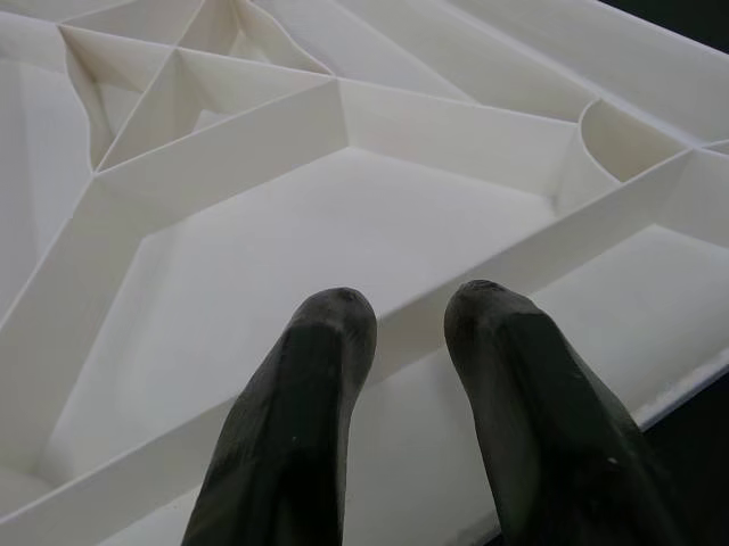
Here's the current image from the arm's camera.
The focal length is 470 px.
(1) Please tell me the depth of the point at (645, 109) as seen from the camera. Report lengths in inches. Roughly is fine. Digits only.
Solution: 6
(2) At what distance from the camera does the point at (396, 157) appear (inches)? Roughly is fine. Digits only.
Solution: 8
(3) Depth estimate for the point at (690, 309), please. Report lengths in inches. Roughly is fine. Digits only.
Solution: 5
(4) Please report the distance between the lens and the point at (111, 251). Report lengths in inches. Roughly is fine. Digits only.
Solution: 6
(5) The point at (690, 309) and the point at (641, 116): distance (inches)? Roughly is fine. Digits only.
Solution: 3
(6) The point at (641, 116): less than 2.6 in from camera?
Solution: no
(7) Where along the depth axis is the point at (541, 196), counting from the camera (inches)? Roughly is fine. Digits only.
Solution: 7
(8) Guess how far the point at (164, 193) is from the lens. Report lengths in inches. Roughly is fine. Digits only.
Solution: 7
